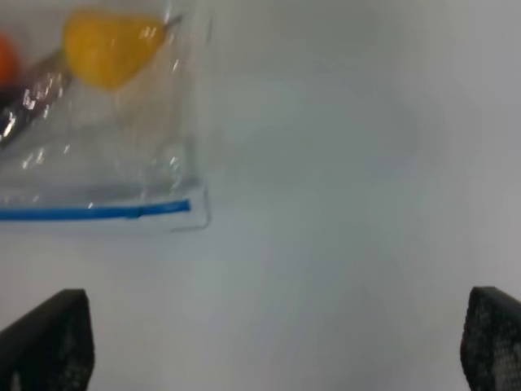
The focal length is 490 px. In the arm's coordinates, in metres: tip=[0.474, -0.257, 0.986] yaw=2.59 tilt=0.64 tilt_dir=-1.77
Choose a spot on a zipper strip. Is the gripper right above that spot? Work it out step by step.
Zipper strip: pixel (98, 212)
Going straight down, the gripper lands at: (352, 305)
Offset right in the picture ≈ -0.209 m
Offset up in the picture ≈ 0.079 m
Picture right, in the arm's axes = (cos(yaw), sin(yaw)) = (cos(2.59), sin(2.59)) = (-0.852, 0.524)
Picture up, in the arm's axes = (-sin(yaw), cos(yaw)) = (-0.524, -0.852)
Move = offset right · picture right + offset up · picture up = -0.209 · (-0.852, 0.524) + 0.079 · (-0.524, -0.852) = (0.137, -0.177) m
Goal = tip + move = (0.474, -0.257) + (0.137, -0.177) = (0.611, -0.434) m
Distance to move = √(0.137² + (-0.177)²) = 0.224 m
Lined up (within 0.02 m)? 0.224 ≥ 0.02, so no
